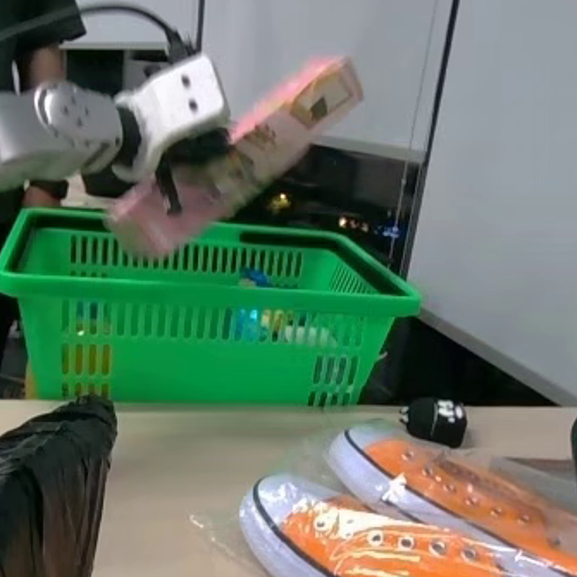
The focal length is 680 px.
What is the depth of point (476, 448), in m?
0.630
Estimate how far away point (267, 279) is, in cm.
84.5
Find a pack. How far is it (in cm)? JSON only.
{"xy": [247, 147], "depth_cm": 48.2}
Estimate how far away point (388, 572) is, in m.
0.378
